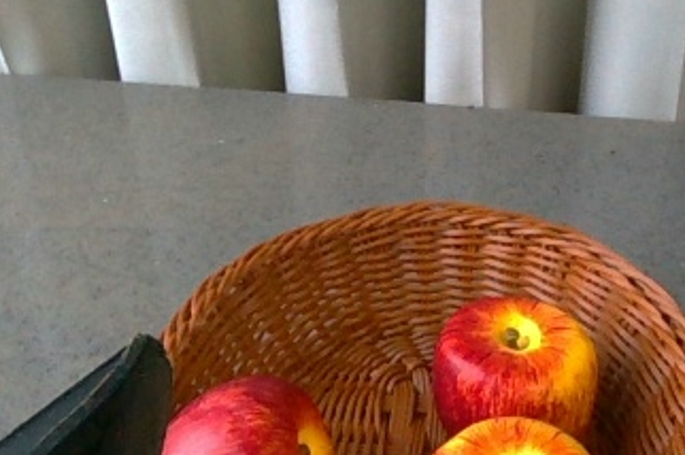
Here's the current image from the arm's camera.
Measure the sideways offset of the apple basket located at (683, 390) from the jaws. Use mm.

right 93

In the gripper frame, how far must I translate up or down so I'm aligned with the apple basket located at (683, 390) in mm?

down 168

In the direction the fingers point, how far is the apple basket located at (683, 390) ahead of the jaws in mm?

174

